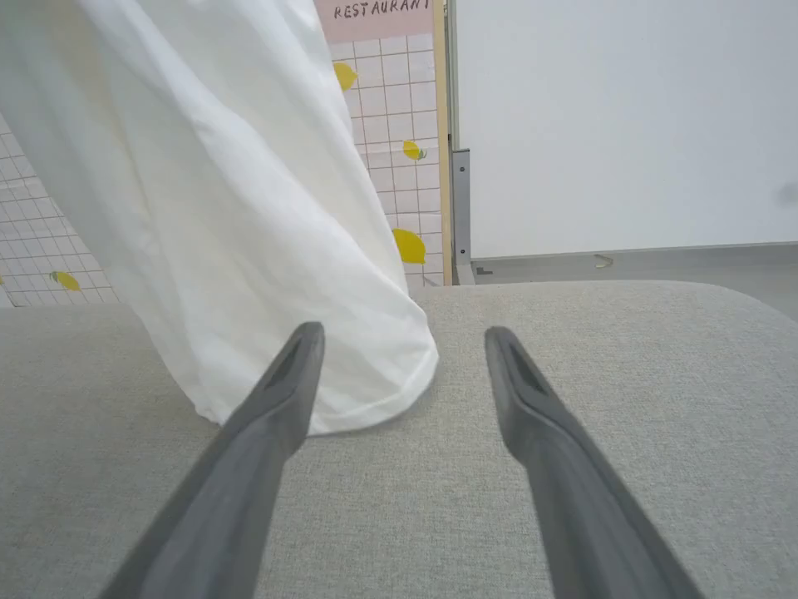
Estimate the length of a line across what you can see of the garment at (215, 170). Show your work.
Actual size ≈ 15.7 cm
Opposite edges: (95, 254), (337, 86)
Apparent size = √((337 − 95)² + (254 − 86)²) = 295 px
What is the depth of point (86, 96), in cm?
17.4
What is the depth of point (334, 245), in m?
0.211
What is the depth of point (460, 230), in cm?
109.5
